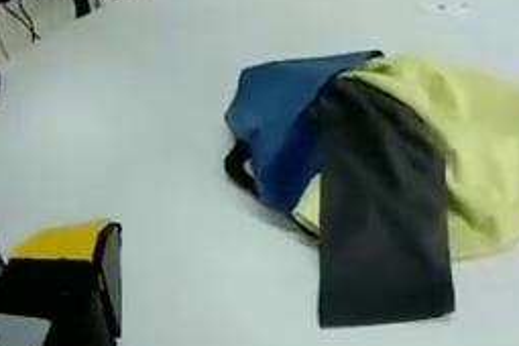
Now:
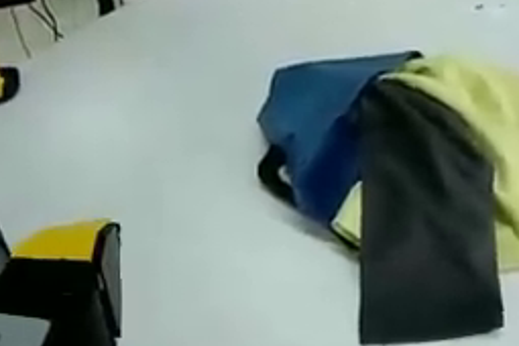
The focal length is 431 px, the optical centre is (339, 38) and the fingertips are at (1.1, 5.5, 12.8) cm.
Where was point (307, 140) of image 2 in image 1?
[271, 136]
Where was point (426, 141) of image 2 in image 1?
[380, 136]
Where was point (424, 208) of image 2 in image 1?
[379, 199]
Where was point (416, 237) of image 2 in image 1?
[371, 226]
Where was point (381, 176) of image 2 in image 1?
[339, 168]
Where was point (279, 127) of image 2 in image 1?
[245, 123]
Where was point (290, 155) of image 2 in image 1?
[254, 150]
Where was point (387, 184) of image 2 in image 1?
[345, 176]
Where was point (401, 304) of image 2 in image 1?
[358, 290]
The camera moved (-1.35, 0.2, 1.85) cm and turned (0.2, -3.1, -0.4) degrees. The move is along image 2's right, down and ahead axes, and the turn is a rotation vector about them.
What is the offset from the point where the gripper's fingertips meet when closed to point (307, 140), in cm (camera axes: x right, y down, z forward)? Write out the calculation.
Match in image 1: (271, 136)
Lens distortion: too large to triangulate
Depth ≈ 29.2 cm
Right of the camera ≈ -2.2 cm
Down from the camera ≈ 7.1 cm
From the fingertips = (right, down, depth) - fingertips = (-2.2, 7.1, 29.2) - (1.1, 5.5, 12.8) = (-3.3, 1.6, 16.4) cm
Between the fingers? no
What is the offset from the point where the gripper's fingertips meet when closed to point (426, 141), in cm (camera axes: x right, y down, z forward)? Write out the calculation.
Match in image 1: (380, 136)
Lens distortion: too large to triangulate
Depth ≈ 29.3 cm
Right of the camera ≈ 6.1 cm
Down from the camera ≈ 7.3 cm
From the fingertips = (right, down, depth) - fingertips = (6.1, 7.3, 29.3) - (1.1, 5.5, 12.8) = (5.0, 1.8, 16.5) cm
Between the fingers? no
